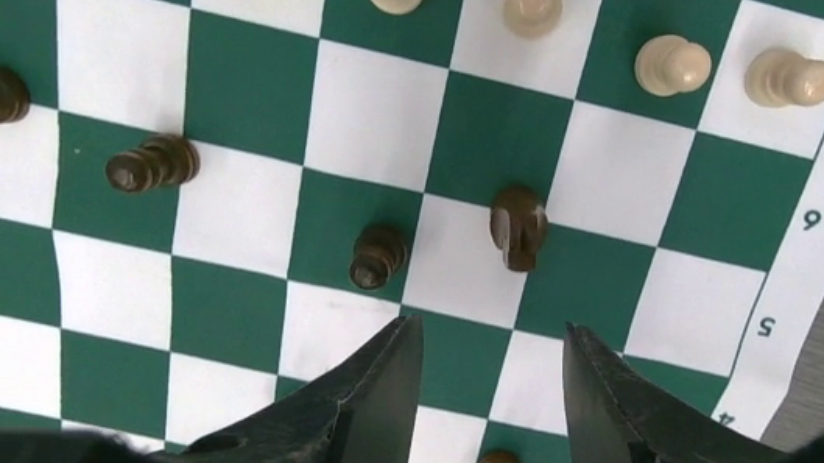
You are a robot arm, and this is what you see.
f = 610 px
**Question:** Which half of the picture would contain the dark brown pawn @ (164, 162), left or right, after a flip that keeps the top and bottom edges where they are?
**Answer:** Right

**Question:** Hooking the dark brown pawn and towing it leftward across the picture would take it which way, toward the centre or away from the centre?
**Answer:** Away from the centre

